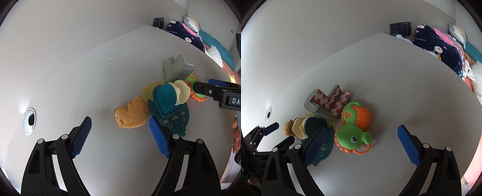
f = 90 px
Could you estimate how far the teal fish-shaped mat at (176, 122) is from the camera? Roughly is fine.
125 mm

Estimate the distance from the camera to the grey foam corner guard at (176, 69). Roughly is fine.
121 mm

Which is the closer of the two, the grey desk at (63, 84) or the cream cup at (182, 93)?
the cream cup

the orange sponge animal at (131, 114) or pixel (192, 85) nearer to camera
the orange sponge animal at (131, 114)

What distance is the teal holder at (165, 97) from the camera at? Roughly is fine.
123 mm

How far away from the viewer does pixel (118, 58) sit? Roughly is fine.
201 mm

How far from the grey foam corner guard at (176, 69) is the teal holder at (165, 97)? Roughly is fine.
49 mm

